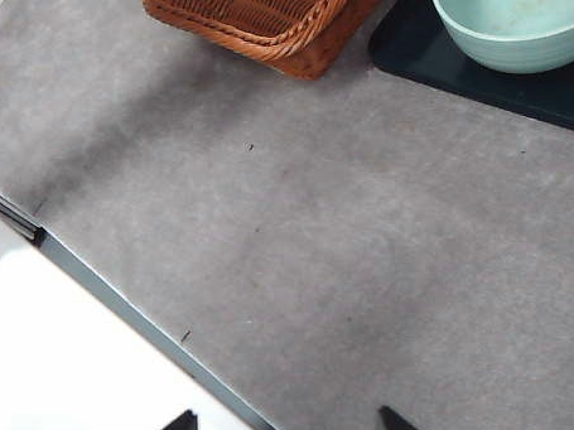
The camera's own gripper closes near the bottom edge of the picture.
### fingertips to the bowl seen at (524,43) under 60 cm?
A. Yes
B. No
A

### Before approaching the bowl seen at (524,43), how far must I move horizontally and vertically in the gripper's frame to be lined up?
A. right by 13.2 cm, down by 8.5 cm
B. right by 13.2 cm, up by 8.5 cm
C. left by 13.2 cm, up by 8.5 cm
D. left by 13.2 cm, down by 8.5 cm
B

